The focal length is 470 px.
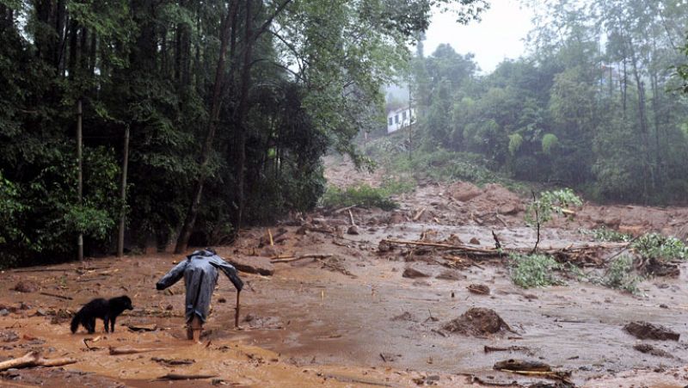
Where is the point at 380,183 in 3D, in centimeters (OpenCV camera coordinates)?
(292, -82, 3753)

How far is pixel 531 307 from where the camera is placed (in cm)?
982

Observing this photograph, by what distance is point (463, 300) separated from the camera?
1034cm

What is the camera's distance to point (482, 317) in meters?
7.24

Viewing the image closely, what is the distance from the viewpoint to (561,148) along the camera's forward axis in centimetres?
3484

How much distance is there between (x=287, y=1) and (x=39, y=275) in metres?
9.49

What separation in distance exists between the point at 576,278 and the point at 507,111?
27.3 meters

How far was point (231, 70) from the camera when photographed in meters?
14.8

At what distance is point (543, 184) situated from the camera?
1400 inches

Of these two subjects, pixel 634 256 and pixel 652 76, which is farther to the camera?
pixel 652 76

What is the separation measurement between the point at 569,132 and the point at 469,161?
25.4 ft

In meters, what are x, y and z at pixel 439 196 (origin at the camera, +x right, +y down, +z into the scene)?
(6.63, 0.18, 32.50)

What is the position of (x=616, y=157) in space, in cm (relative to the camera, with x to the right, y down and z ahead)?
(1759, -239, 3036)

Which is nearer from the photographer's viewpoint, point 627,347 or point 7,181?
point 627,347

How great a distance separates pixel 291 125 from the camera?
1811 centimetres

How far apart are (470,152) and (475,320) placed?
3533cm

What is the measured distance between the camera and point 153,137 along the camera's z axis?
41.1ft

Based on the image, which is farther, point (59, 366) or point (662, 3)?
point (662, 3)

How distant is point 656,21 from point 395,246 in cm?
2525

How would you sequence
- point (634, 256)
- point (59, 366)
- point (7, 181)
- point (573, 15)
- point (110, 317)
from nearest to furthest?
point (59, 366)
point (110, 317)
point (7, 181)
point (634, 256)
point (573, 15)

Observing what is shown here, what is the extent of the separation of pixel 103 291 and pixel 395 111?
4833 centimetres

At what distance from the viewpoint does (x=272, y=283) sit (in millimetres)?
10953

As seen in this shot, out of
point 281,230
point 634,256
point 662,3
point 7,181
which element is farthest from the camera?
point 662,3
